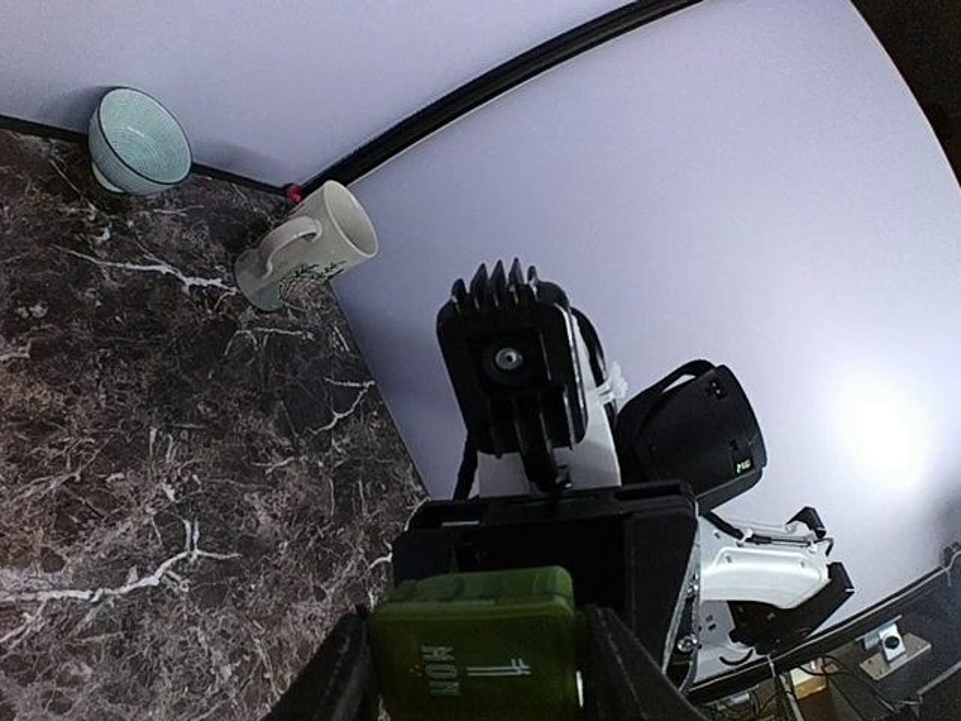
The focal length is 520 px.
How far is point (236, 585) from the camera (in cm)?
34.4
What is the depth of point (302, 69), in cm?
48.9
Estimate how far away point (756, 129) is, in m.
0.602
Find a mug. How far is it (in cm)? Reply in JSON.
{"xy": [328, 236], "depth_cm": 46.5}
